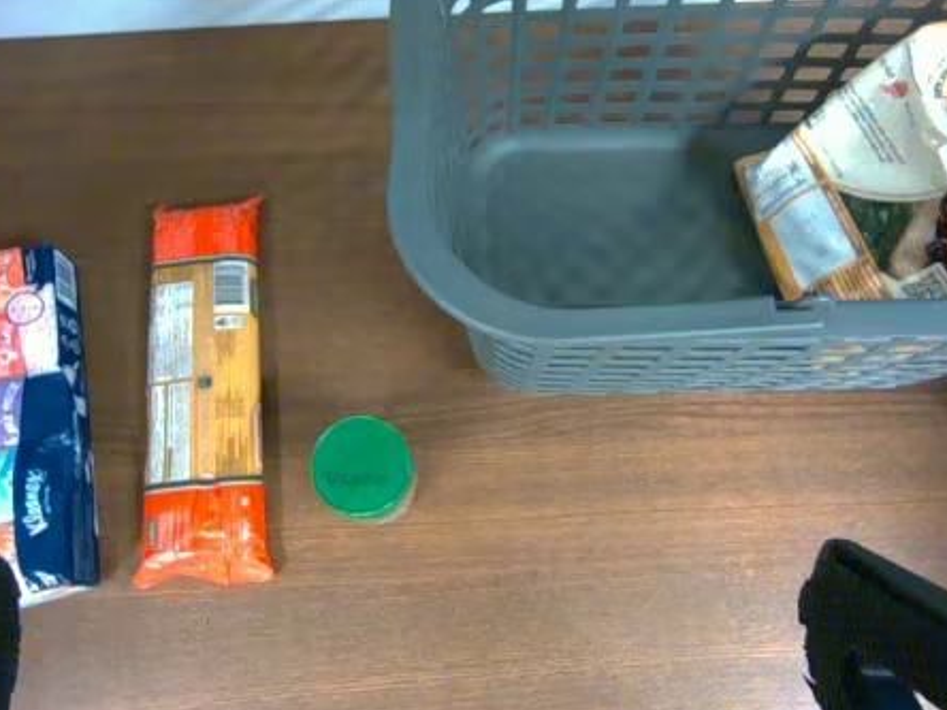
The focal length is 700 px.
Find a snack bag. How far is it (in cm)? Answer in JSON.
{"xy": [203, 463], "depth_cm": 50.5}
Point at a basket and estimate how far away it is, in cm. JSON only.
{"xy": [596, 75], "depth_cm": 52.5}
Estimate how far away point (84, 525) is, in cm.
49.4
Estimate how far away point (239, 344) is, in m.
0.536
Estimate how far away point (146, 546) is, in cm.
49.1
